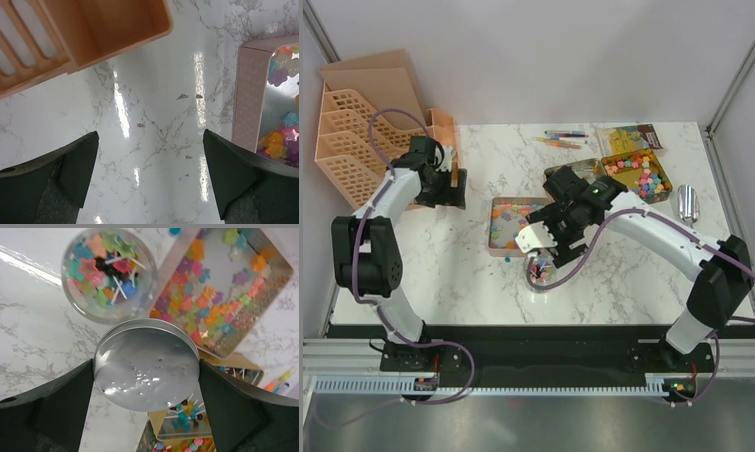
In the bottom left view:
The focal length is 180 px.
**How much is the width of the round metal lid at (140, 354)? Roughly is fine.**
A grasp on the round metal lid at (140, 354) requires a jaw opening of about 3 inches.

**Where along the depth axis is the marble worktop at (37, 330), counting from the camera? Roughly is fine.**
The depth of the marble worktop at (37, 330) is 10 inches.

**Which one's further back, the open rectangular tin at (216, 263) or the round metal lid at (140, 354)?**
For the open rectangular tin at (216, 263) versus the round metal lid at (140, 354), the deeper object is the open rectangular tin.

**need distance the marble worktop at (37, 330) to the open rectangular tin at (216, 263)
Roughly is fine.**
The actual distance between the marble worktop at (37, 330) and the open rectangular tin at (216, 263) is close to 11 inches.

